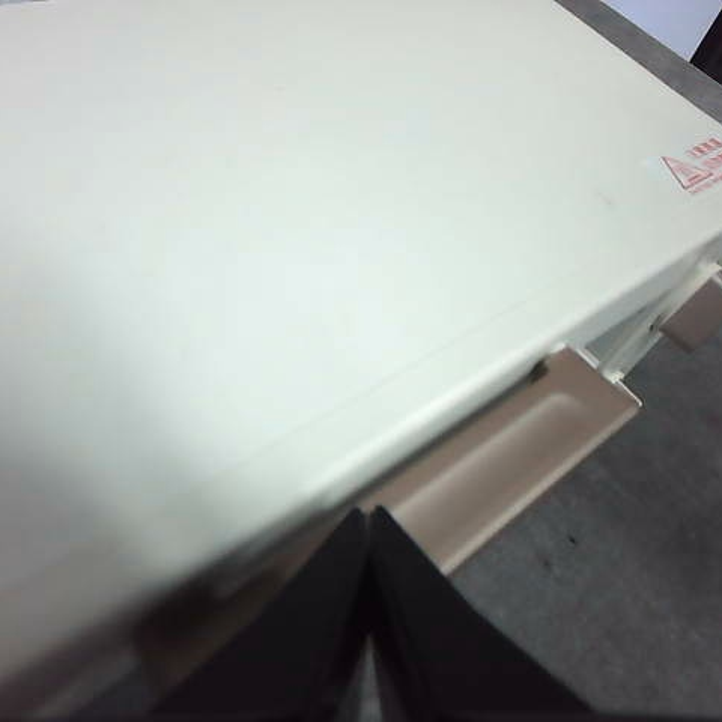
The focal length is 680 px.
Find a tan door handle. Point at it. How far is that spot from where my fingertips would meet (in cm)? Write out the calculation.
Where the fingertips would meet: at (374, 525), depth ≈ 12.3 cm
Tan door handle: at (525, 453), depth ≈ 17.0 cm
Ahead = object depth − fingertip depth = 17.0 − 12.3 = 4.7 cm
Right of the fingertips ≈ 3.8 cm
Down from the fingertips ≈ -0.7 cm
Straight-line distance = √(ahead² + right² + down²) = √(4.7² + 3.8² + (-0.7)²) = 6.1 cm
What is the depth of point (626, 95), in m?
0.269
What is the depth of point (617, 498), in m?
0.408
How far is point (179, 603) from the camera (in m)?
0.127
